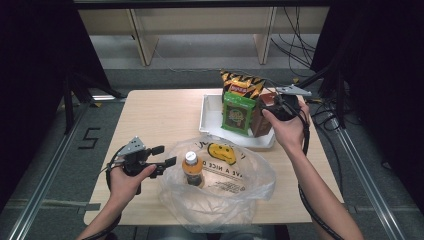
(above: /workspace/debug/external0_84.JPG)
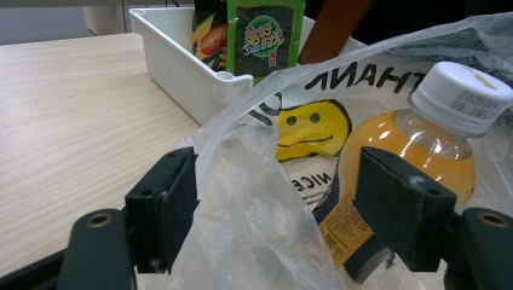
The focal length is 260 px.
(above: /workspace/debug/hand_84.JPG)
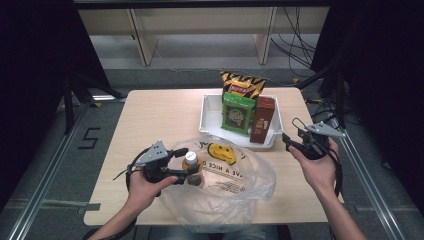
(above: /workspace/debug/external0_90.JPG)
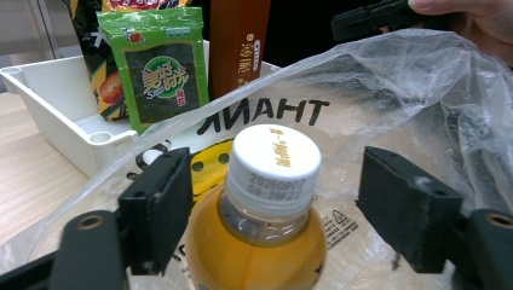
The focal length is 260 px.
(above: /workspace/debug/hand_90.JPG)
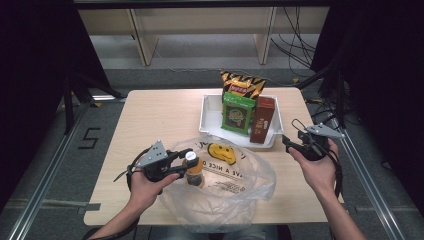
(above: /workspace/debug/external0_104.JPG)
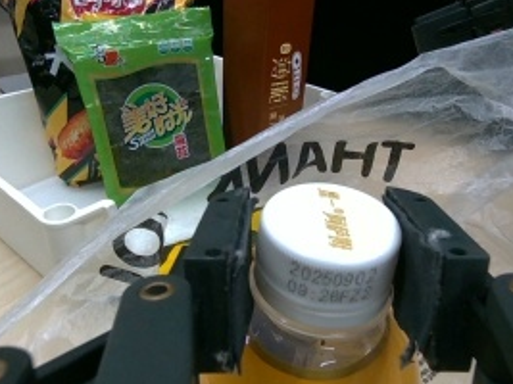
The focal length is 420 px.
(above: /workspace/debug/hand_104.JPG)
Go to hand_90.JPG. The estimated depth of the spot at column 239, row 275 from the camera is 0.089 meters.
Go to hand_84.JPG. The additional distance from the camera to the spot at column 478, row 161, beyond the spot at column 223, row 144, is 0.046 meters.
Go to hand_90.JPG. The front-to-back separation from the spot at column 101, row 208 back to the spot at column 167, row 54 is 0.145 meters.
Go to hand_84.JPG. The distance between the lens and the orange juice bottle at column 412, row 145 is 0.114 meters.
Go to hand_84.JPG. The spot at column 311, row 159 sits 0.303 meters from the camera.
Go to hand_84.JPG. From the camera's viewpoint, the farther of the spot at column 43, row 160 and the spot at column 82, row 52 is the spot at column 82, row 52.
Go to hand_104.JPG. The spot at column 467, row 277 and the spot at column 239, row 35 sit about 0.299 meters from each other.
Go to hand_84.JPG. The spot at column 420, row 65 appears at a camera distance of 0.238 meters.
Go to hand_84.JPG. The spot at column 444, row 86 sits 0.101 meters from the camera.
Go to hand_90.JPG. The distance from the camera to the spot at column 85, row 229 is 0.060 meters.
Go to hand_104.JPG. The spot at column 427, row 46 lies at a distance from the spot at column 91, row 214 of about 0.260 meters.
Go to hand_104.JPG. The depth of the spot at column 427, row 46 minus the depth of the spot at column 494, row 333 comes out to 0.244 meters.
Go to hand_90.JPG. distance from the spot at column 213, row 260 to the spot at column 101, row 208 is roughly 0.114 meters
